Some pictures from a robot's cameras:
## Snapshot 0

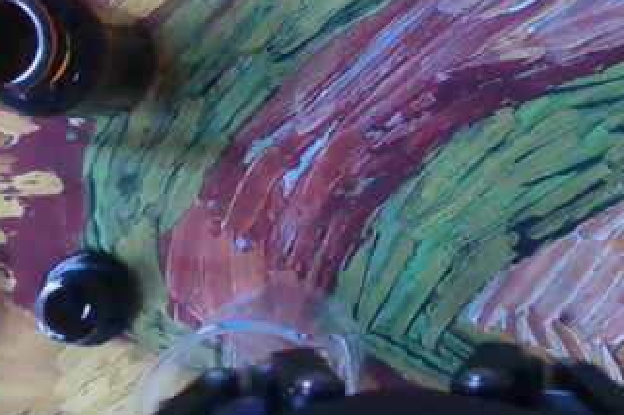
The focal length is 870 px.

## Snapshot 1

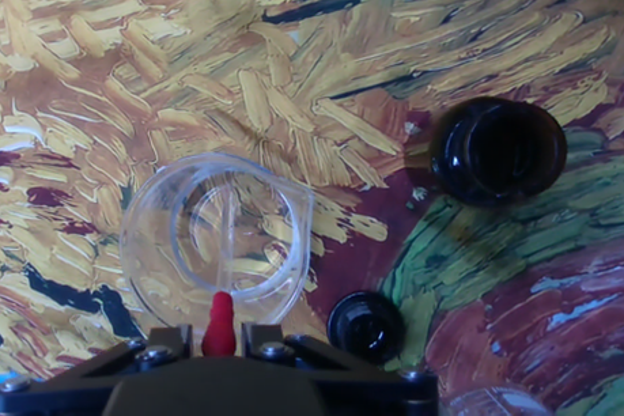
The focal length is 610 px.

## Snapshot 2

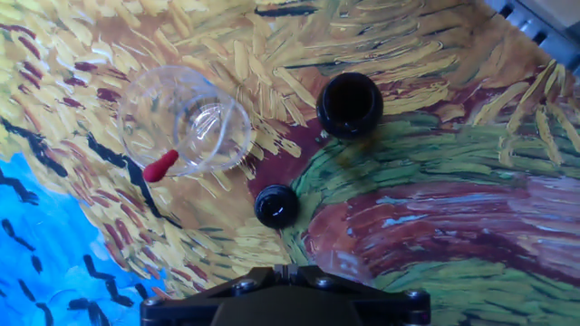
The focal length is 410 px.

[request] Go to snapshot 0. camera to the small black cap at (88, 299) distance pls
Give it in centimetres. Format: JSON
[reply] {"result_cm": 40.9}
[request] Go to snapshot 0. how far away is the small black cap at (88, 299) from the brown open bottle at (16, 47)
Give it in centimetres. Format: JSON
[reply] {"result_cm": 13.2}
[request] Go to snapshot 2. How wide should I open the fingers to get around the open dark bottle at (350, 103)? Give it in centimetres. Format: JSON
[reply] {"result_cm": 4.9}
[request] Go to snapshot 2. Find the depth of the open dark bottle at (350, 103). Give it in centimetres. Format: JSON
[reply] {"result_cm": 30.7}
